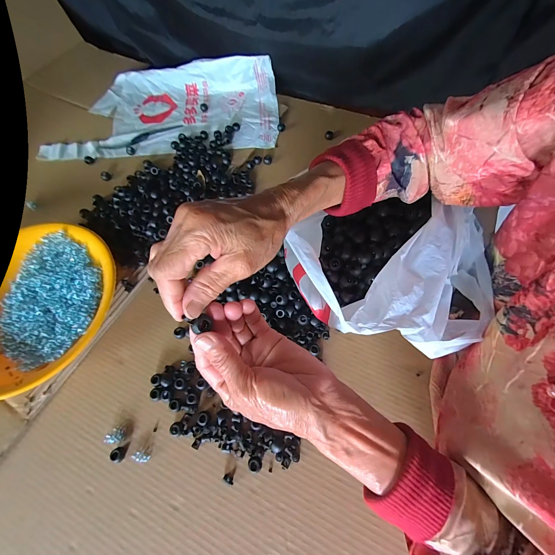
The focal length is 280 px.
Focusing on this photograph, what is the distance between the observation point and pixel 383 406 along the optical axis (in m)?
0.332

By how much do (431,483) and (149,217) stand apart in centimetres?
46.3

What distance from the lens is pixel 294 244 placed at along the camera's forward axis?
0.838 ft

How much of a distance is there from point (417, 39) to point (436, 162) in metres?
0.317

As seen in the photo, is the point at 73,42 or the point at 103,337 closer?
the point at 103,337

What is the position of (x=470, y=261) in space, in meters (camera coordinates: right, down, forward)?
(0.225, -0.019, 0.326)

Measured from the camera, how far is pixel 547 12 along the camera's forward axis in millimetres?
357

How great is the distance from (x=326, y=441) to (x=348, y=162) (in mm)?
227

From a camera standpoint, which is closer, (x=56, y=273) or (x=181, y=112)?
(x=56, y=273)

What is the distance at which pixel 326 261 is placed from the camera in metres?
0.340

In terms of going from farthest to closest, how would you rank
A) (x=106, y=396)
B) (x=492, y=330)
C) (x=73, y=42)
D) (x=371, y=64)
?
1. (x=73, y=42)
2. (x=371, y=64)
3. (x=106, y=396)
4. (x=492, y=330)

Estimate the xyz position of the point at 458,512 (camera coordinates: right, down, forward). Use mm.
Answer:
(132, 171, 204)

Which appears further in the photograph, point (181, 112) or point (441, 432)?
point (181, 112)

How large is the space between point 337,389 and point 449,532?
0.125 metres

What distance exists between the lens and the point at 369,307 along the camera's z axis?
0.807 ft

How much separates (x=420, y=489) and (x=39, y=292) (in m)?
0.498

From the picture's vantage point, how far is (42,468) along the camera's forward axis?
0.320 meters

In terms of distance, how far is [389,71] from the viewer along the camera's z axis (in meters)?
0.496

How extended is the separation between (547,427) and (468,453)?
0.212 ft

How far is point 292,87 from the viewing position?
597 mm

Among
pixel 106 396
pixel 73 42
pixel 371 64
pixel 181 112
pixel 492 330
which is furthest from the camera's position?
pixel 73 42

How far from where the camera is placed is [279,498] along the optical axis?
297mm

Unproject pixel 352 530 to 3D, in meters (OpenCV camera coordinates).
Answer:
(0.075, 0.255, 0.281)
